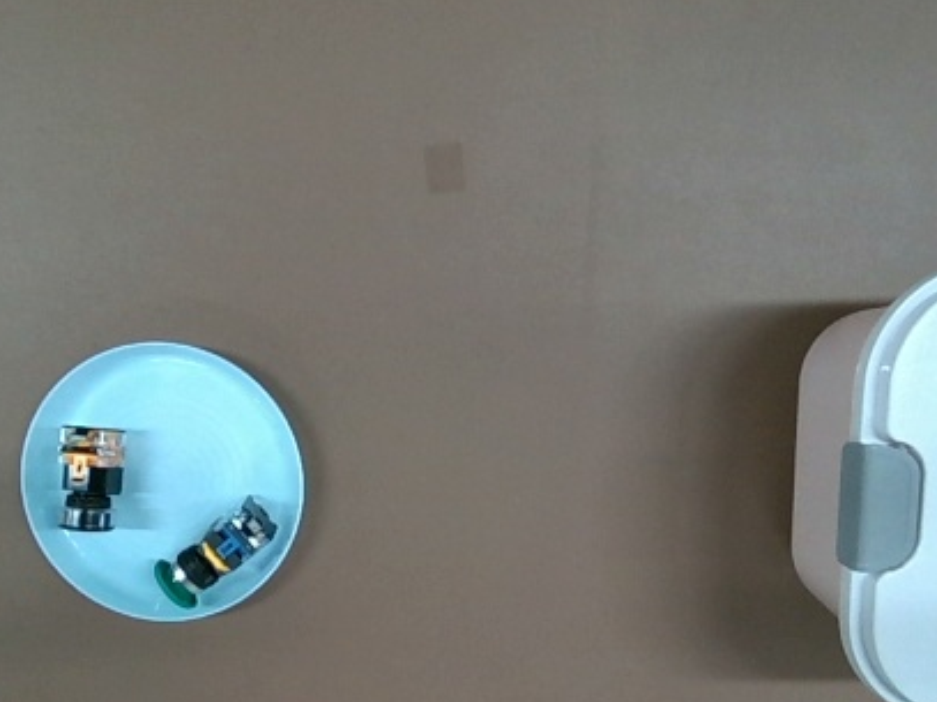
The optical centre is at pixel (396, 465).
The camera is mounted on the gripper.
**Question:** Where is the orange switch located with respect to the camera? Answer as x, y, z in mm, with axes x forward, y left, z up.
**Answer:** (565, 192, -8)

